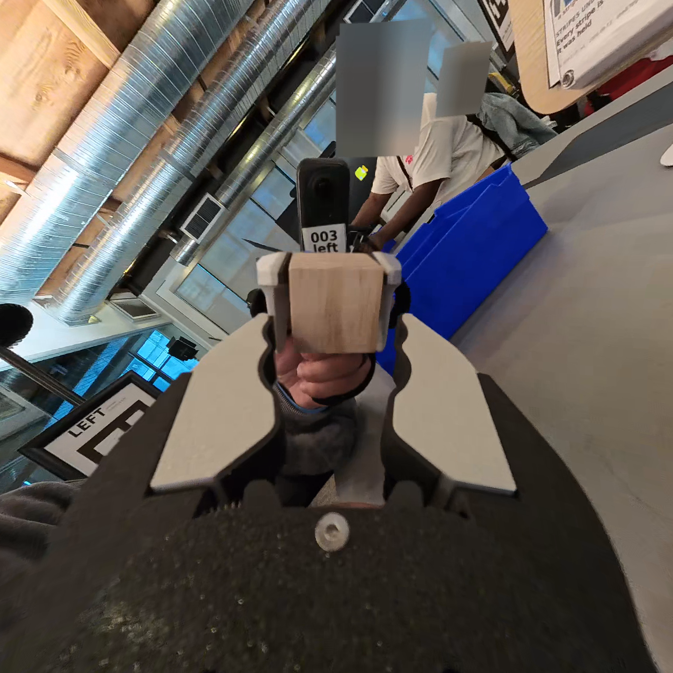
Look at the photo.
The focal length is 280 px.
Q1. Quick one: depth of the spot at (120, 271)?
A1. About 335.6 centimetres.

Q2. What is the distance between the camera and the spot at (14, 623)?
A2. About 19.3 centimetres.

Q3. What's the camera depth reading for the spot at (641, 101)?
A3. About 40.8 centimetres.

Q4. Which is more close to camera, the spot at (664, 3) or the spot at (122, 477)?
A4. The spot at (122, 477).

